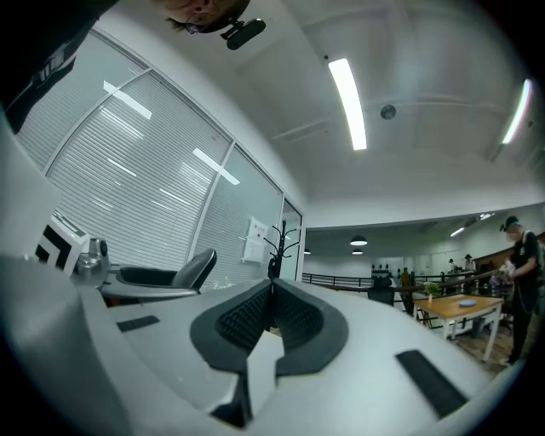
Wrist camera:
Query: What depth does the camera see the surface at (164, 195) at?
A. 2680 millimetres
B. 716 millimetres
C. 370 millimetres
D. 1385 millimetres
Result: B. 716 millimetres
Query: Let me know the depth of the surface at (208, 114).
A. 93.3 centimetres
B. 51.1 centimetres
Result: A. 93.3 centimetres
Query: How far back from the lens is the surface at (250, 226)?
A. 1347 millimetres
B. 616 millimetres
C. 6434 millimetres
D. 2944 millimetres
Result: A. 1347 millimetres
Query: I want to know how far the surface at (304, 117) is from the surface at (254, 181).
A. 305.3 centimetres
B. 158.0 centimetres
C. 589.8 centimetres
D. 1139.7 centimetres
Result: B. 158.0 centimetres
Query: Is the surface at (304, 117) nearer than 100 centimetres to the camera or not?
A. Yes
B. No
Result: B. No
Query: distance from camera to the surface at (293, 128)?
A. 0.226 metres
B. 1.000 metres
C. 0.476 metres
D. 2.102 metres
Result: D. 2.102 metres
